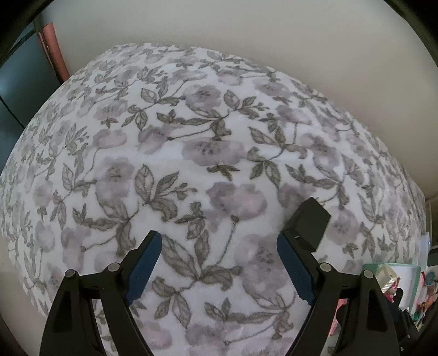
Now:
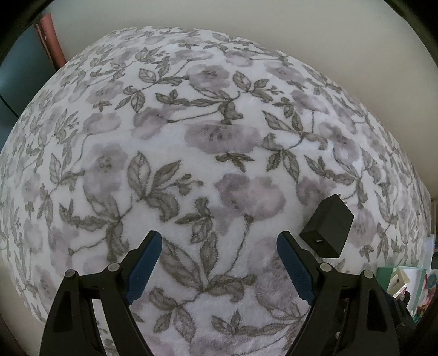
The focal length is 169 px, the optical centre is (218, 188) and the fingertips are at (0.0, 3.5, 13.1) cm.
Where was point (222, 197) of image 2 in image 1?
[212, 201]
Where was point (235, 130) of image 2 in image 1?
[223, 145]
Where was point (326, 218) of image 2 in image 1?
[301, 218]
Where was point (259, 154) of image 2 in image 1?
[244, 164]
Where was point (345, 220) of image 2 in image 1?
[321, 220]
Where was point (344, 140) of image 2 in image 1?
[325, 148]
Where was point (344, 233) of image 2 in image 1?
[320, 231]
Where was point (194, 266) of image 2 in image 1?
[190, 258]
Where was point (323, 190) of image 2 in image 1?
[303, 194]
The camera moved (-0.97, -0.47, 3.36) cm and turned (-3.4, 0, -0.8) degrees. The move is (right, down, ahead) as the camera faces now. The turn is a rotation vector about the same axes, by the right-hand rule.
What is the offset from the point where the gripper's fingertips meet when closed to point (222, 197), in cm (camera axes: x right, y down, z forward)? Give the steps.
Same point in image 1: (212, 201)
Lens distortion: small
With the camera's turn undone = (212, 201) rotated by (3.4, 0, 0.8) degrees = (212, 191)
Disparity in x = 212 - 222 = -10 px
Pixels from centre = 212 - 218 = -6 px
Depth = (focal length × move right - pixels from centre × move ahead) / disparity = (169 × (-0.97) - (-6) × 3.36) / (-10) = (-163.93 - (-20.16)) / (-10) = -143.77 / (-10) = 14.4 cm
Right of the camera = (x - centre x) × depth / focal length = (222 - 218) × 14.4 / 169 = 0.3 cm
Down from the camera = (y - centre y) × depth / focal length = (197 - 188) × 14.4 / 169 = 0.8 cm
Offset = (right, down, depth) - fingertips = (0.3, 0.8, 14.4) - (0.0, 3.5, 13.1) = (0.3, -2.7, 1.3) cm
If I closed now, would that point be between the fingertips? no
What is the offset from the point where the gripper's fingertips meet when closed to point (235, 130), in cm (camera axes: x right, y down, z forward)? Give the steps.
Same point in image 1: (223, 145)
Lens distortion: small
With the camera's turn undone = (223, 145) rotated by (3.4, 0, 0.8) degrees = (224, 134)
Disparity in x = 224 - 235 = -11 px
Pixels from centre = 224 - 218 = 6 px
Depth = (focal length × move right - pixels from centre × move ahead) / disparity = (169 × (-0.97) - 6 × 3.36) / (-11) = (-163.93 - 20.16) / (-11) = -184.09 / (-11) = 16.7 cm
Right of the camera ≈ 1.8 cm
Down from the camera ≈ -6.0 cm
Offset = (right, down, depth) - fingertips = (1.8, -6.0, 16.7) - (0.0, 3.5, 13.1) = (1.8, -9.5, 3.6) cm
If I closed now, would that point be between the fingertips? no
